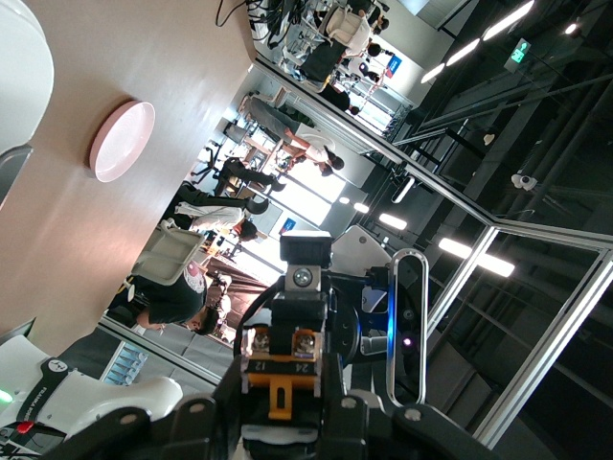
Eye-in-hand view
Prompt: Along the viewing direction, how far away is point (186, 136) in inches?
Response: approximately 45.7 inches

Prompt: Is point (110, 433) more than 3 inches from where the picture was taken?
Response: yes

Prompt: Point (145, 132) or point (24, 247), which one's closer?
Response: point (24, 247)

Prompt: closer to camera: point (152, 105) or point (256, 51)?
Response: point (152, 105)

Prompt: Camera-to-point (73, 126) range in inches?
Response: approximately 23.0 inches

Prompt: Please compute the straight-line distance between point (152, 105) and point (145, 132). [inches]
Response: approximately 2.4 inches

Prompt: So how far is point (73, 126) from point (110, 433) in inches?
Response: approximately 24.4 inches

Prompt: Now find how far point (186, 136) is from point (256, 51). [inches]
Response: approximately 16.4 inches

